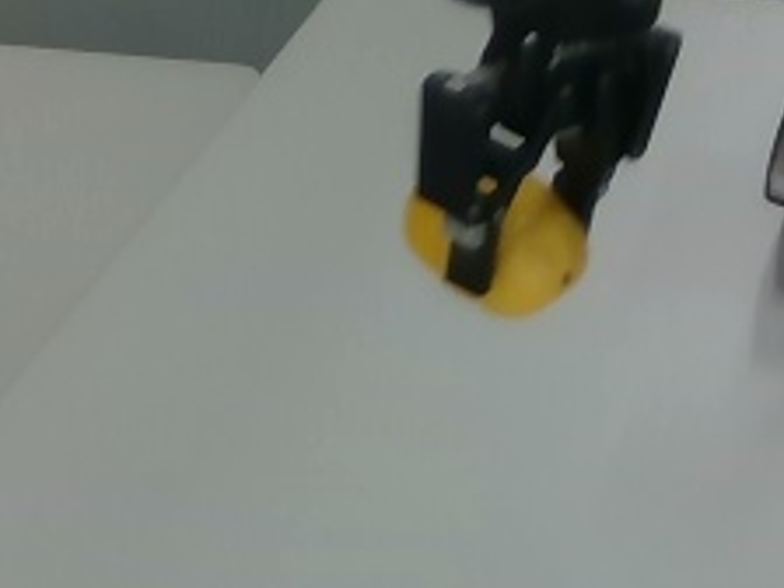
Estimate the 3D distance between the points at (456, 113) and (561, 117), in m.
0.056
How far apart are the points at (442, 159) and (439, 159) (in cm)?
0.2
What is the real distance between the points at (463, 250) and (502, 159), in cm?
4.4
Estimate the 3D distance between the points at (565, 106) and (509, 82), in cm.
3.1
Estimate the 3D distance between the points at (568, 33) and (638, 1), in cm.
3.1
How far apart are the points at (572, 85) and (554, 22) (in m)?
0.037
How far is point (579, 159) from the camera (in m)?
0.953
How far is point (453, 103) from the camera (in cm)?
86.3
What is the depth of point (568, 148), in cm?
95.6
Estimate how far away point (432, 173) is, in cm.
89.6
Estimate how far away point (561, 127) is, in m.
0.910
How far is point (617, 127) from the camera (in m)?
0.929
